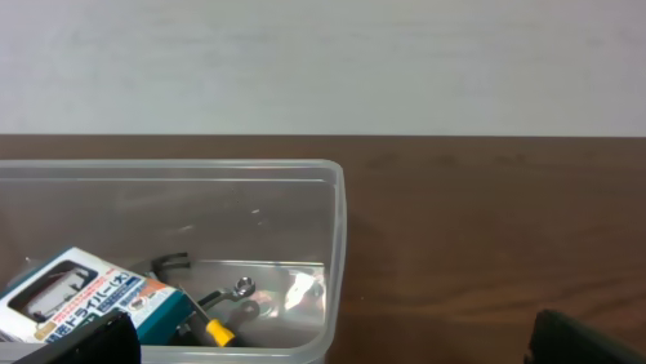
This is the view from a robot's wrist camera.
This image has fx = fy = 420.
Determine whether the spot at pixel column 115, row 257 or the spot at pixel column 83, row 3 is closer to the camera.
A. the spot at pixel column 115, row 257
B. the spot at pixel column 83, row 3
A
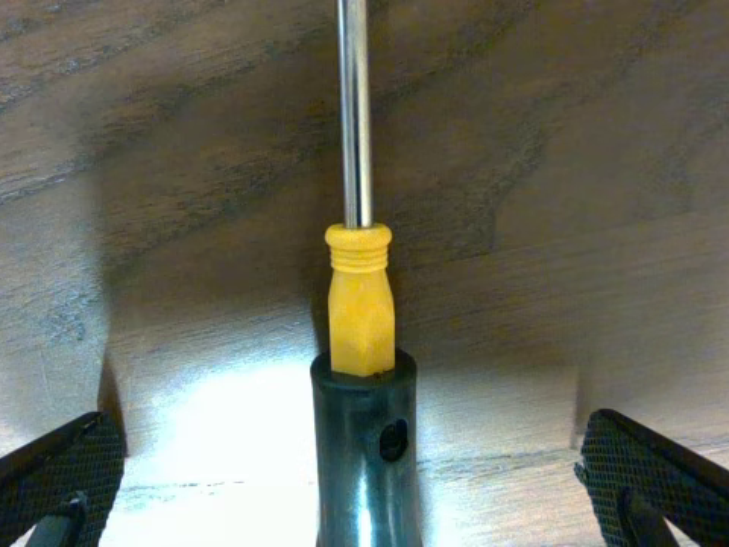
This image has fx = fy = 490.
Determine whether the spot at pixel column 12, row 464 or the spot at pixel column 697, row 199 is closer to the camera.
A. the spot at pixel column 697, row 199
B. the spot at pixel column 12, row 464
B
